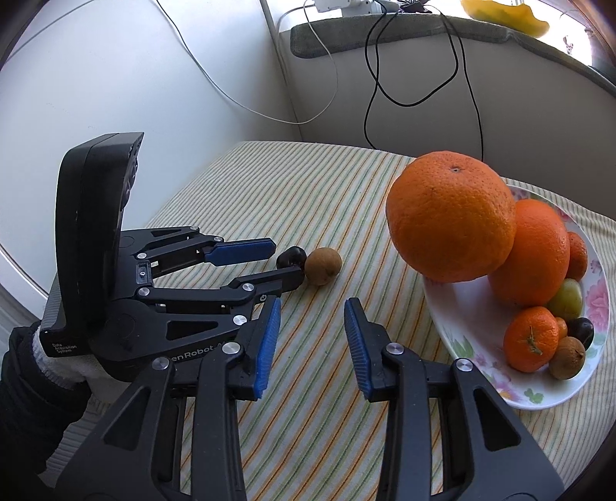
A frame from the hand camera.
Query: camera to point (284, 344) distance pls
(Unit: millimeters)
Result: The depth is 151 mm.
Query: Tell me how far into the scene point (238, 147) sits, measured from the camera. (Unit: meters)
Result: It's about 0.38 m away.
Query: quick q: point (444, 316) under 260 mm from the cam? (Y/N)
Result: Y
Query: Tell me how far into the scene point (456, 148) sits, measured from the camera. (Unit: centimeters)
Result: Maybe 38 cm.
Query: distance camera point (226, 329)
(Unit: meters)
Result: Around 0.10 m.
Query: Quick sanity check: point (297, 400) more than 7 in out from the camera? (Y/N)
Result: N
